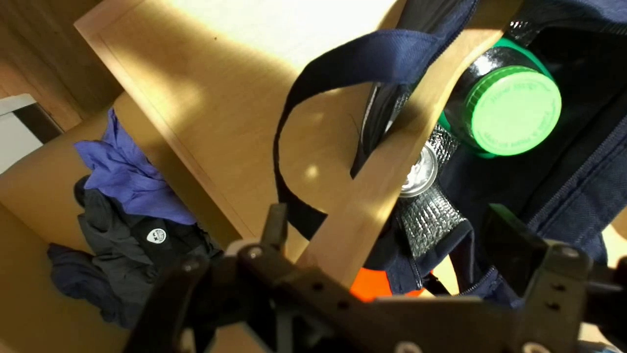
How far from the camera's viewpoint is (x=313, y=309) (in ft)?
0.275

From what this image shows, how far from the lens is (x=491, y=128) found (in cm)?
23.5

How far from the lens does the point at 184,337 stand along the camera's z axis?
0.082m

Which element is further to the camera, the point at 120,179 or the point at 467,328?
the point at 120,179

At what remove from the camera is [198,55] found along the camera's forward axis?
42.0 centimetres

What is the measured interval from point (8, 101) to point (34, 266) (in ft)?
2.039

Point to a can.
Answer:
(421, 171)

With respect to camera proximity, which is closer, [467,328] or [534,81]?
[467,328]

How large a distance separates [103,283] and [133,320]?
0.401 ft

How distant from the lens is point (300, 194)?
19.29 inches

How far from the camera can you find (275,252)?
0.116m

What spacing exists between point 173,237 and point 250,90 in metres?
0.435

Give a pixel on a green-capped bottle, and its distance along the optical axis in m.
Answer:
(515, 111), 0.231 m

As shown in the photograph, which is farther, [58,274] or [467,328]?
[58,274]

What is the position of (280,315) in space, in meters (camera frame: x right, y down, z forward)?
(-0.010, 0.037, 0.096)

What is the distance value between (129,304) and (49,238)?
0.277 meters

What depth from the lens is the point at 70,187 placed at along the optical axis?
82.9cm

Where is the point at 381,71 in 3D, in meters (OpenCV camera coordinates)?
(0.032, -0.053, 0.181)

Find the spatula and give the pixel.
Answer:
(365, 205)

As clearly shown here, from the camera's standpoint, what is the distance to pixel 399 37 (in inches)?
6.69
